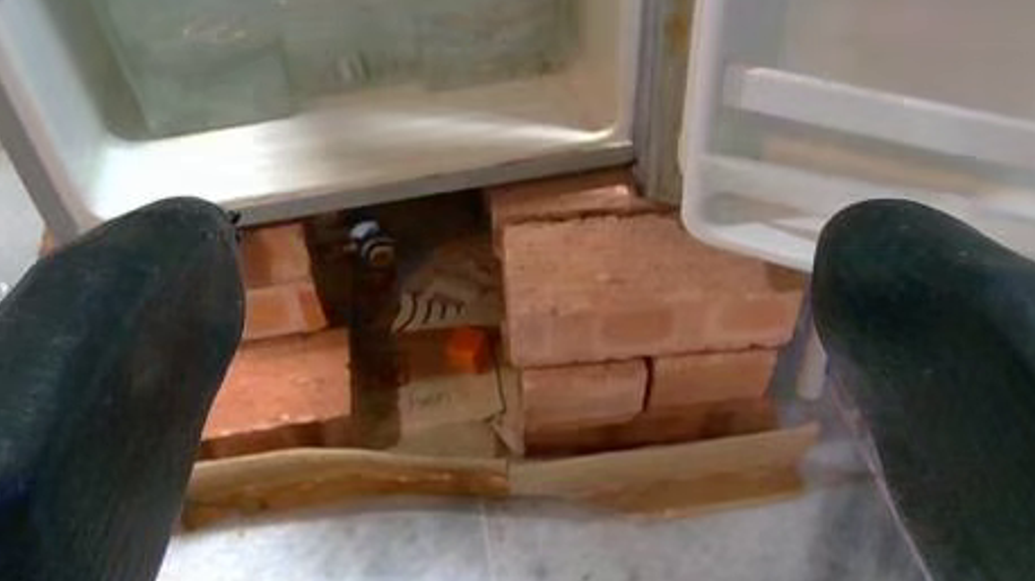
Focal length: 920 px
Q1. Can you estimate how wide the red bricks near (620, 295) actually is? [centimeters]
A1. 10.7 centimeters

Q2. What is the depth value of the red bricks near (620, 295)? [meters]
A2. 0.646 meters

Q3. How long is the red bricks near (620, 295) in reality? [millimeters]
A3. 203 millimeters

